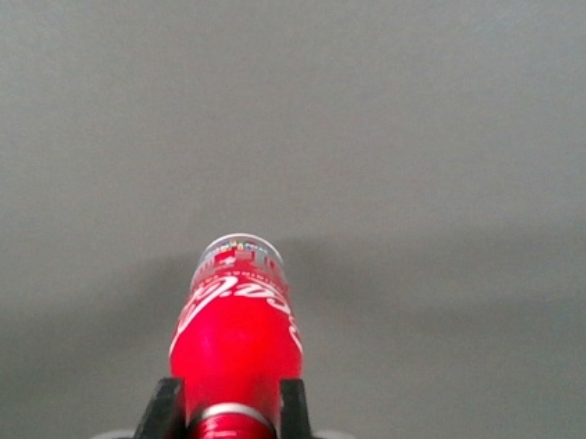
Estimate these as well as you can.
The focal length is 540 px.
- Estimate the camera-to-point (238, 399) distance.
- ~16.3cm
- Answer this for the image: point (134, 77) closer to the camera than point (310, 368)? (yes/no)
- Yes
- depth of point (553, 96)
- ~40.7cm
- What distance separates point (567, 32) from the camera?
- ~40.1cm
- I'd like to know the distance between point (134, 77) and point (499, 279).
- ~31.1cm
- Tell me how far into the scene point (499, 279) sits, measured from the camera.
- ~42.4cm
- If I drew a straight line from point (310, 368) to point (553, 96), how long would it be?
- ~27.2cm
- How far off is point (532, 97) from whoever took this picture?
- ~40.5cm
